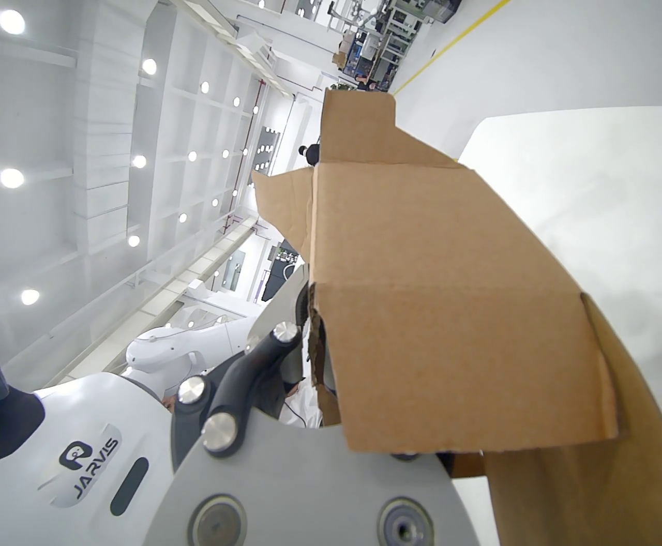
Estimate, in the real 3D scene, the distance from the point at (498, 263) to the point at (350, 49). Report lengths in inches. 237.7 inches
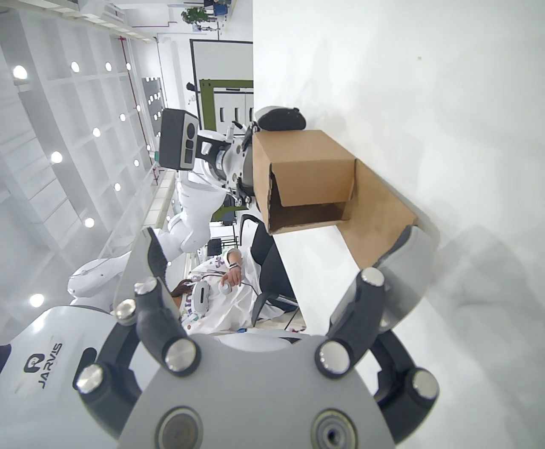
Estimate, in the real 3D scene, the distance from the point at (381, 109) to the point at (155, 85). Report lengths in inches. 304.1 inches
